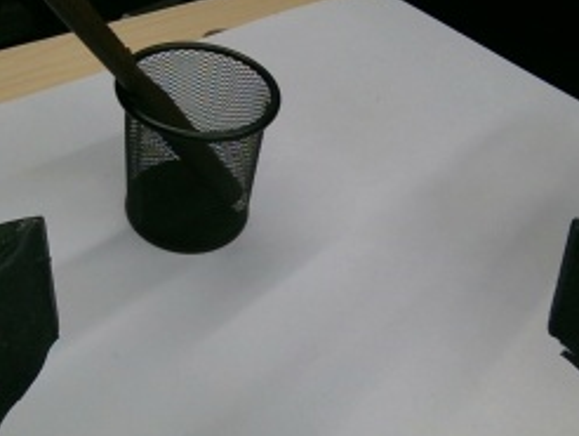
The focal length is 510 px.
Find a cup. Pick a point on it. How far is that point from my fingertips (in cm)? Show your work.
Where the fingertips would meet: at (315, 244), depth ≈ 11.2 cm
Cup: at (189, 166), depth ≈ 27.2 cm
Forward = object depth - fingertip depth = 27.2 - 11.2 = 16.0 cm
Right of the fingertips ≈ -5.3 cm
Down from the fingertips ≈ -3.9 cm
Straight-line distance = √(forward² + right² + down²) = √(16.0² + (-5.3)² + (-3.9)²) = 17.3 cm
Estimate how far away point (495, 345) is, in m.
0.325
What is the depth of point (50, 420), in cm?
24.7
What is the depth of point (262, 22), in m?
0.539
